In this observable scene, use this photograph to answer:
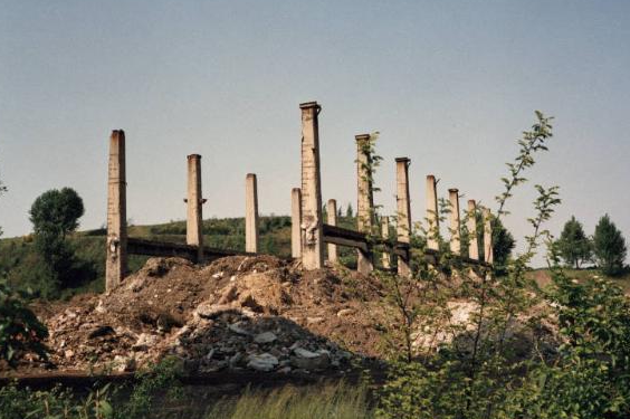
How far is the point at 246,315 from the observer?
11.7 meters

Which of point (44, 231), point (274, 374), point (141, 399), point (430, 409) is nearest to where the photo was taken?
point (430, 409)

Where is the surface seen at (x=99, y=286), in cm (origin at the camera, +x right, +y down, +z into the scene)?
(-856, 307, 2470)

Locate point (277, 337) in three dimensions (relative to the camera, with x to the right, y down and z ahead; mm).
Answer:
(-656, 2254, 10844)

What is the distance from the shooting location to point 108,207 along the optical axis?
514 inches

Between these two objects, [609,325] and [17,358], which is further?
[609,325]

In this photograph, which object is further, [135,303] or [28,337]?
[135,303]

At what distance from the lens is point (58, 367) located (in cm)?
1088

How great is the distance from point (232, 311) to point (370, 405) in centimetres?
489

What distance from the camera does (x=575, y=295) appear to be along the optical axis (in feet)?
14.3

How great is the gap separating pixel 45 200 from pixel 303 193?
2866 centimetres

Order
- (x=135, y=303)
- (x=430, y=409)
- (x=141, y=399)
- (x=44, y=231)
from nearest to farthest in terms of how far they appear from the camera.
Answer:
(x=430, y=409), (x=141, y=399), (x=135, y=303), (x=44, y=231)

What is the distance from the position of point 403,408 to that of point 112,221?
10.1 m

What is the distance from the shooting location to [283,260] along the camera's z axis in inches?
572

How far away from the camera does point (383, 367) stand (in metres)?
10.5

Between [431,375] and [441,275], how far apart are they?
123 centimetres

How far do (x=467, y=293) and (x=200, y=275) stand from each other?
32.3ft

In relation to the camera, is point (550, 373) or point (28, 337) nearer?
point (28, 337)

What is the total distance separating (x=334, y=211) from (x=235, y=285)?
9.46m

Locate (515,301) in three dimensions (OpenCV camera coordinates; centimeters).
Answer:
(155, 71, 477)

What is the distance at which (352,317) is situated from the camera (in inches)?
475

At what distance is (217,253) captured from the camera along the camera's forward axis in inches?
650

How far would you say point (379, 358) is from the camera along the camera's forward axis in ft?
35.9
